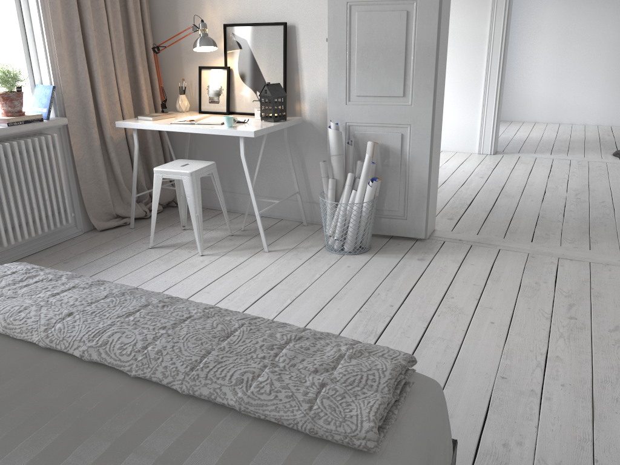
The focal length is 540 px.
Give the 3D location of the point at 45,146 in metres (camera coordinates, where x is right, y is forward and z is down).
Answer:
(-1.64, 3.33, -0.52)

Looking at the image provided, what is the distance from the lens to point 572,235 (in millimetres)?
3653

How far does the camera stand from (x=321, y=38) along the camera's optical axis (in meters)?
3.51

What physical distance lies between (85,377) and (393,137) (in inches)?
102

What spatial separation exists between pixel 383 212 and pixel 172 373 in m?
2.58

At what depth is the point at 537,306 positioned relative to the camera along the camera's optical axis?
107 inches

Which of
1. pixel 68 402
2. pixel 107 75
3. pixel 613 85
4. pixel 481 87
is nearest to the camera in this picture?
pixel 68 402

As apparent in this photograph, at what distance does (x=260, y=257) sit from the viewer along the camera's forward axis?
3.37m

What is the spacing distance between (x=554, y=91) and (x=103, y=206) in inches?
277

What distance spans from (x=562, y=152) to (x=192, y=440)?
6211 mm

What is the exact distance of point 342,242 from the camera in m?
3.42

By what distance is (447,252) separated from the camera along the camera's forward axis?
340cm

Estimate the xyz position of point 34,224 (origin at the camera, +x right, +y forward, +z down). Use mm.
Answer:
(-1727, 3370, -36)

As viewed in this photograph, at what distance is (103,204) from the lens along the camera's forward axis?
3860 millimetres

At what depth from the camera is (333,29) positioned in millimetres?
3302

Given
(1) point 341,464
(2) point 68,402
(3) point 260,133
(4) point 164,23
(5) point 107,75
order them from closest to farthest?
(1) point 341,464 → (2) point 68,402 → (3) point 260,133 → (5) point 107,75 → (4) point 164,23

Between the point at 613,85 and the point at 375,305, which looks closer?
the point at 375,305

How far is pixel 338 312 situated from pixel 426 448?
1.58m

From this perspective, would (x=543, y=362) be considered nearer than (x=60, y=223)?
Yes

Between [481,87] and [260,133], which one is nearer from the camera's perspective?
[260,133]

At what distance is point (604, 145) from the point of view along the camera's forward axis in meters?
6.65

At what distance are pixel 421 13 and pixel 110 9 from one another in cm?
208

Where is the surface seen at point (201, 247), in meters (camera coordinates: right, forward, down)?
(-0.68, 3.39, 0.11)
